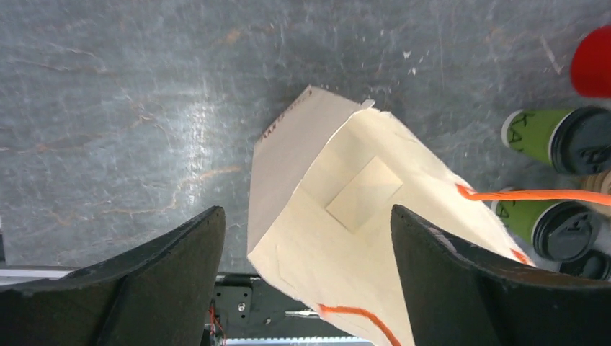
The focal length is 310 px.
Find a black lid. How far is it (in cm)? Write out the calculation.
Position in the image: (582, 138)
Edges: (580, 107), (580, 174)
Size in the image = 174 - 107 = 67 px
Actual size ≈ 8.2 cm
Distance = focal length × actual size / size in the image = 310 × 8.2 / 67 = 37.9 cm
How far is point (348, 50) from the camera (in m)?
0.41
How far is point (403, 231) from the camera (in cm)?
13.0
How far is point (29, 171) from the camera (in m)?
0.39
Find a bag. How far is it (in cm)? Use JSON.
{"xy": [342, 162], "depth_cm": 43.4}
